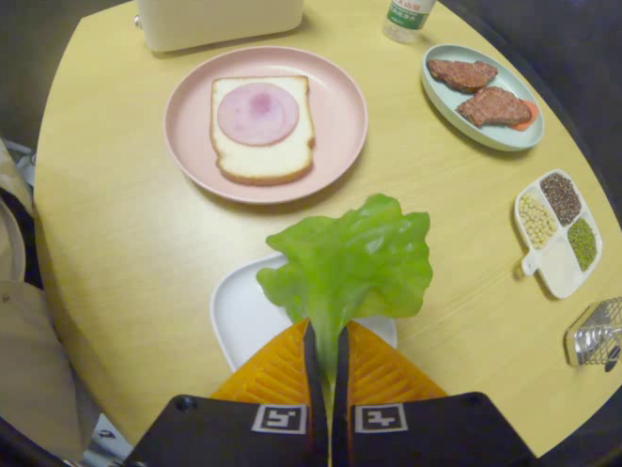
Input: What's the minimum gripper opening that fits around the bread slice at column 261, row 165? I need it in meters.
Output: About 0.098 m across.
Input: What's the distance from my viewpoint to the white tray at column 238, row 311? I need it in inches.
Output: About 8.9 in from the camera.
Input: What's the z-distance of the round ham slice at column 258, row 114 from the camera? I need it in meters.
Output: Depth: 0.279 m.
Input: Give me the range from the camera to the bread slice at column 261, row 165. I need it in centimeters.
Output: 26.2 cm, roughly.
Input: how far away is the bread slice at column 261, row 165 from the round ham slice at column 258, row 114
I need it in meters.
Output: Just about 0.063 m.
